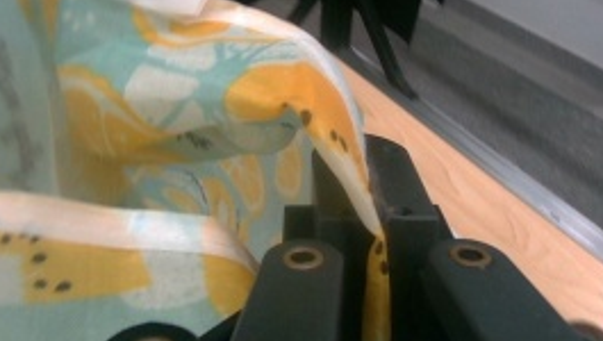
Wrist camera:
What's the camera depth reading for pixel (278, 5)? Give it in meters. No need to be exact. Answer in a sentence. It's 1.7 m away.
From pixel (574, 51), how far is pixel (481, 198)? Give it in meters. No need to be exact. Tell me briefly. About 1.4 m apart.
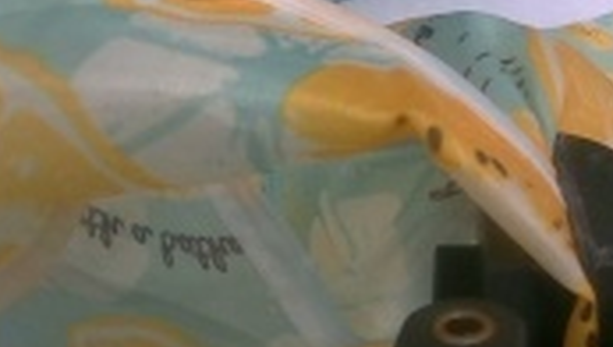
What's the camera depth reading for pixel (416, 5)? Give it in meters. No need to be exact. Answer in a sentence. It's 0.4 m away.
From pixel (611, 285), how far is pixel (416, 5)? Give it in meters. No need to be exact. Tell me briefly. About 0.3 m apart.
